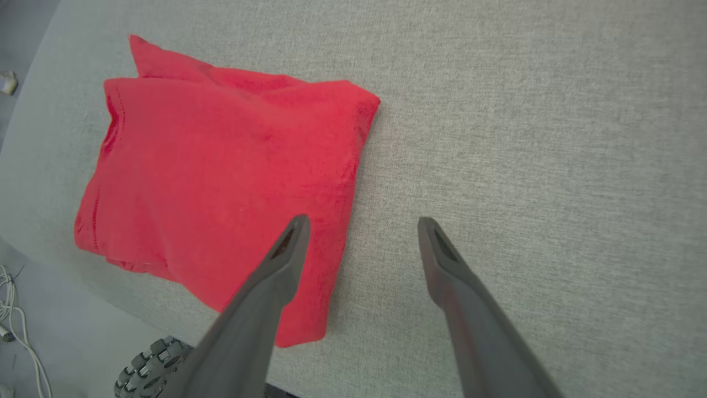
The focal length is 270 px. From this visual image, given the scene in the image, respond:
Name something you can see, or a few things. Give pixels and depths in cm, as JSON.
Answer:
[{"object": "garment", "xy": [221, 171], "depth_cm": 17.2}, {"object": "wheel", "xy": [148, 361], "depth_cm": 44.3}]

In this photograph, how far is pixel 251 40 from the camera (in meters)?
0.222

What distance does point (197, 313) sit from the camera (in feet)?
0.705

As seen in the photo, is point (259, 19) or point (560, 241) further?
point (259, 19)

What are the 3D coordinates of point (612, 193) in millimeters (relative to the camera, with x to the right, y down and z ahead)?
(131, -2, 131)

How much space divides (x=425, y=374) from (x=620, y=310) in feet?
0.341

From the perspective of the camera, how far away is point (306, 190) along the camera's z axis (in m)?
0.155

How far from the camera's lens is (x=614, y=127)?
0.135 meters

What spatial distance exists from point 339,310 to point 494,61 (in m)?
0.180

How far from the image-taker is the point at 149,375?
1.474 ft

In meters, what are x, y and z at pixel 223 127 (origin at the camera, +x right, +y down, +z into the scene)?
(-0.084, -0.045, 0.175)

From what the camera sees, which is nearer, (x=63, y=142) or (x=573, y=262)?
(x=573, y=262)

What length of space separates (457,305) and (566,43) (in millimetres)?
167

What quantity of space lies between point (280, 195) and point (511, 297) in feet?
0.454

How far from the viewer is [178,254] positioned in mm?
177

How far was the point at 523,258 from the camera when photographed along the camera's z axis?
0.141 metres

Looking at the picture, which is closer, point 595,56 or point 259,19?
point 595,56

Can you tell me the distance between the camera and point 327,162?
153 millimetres
